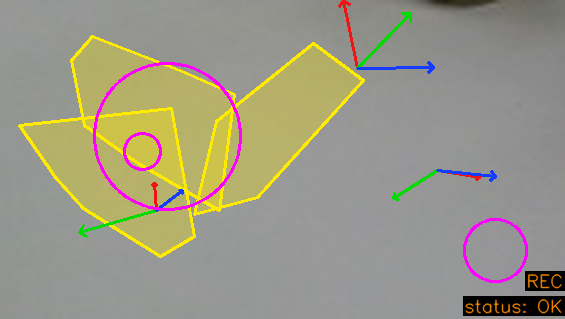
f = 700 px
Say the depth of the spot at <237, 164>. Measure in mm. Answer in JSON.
{"answer_mm": 240}

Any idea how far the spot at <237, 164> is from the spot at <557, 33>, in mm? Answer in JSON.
{"answer_mm": 171}

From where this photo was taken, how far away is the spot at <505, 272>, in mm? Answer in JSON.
{"answer_mm": 205}

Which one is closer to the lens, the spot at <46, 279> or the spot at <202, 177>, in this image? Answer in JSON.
{"answer": "spot at <46, 279>"}

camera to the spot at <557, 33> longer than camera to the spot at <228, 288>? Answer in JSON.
{"answer": true}

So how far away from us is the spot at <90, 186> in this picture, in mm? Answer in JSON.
{"answer_mm": 227}

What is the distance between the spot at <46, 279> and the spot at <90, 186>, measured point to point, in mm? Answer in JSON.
{"answer_mm": 42}

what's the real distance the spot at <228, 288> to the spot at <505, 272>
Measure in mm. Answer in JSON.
{"answer_mm": 80}

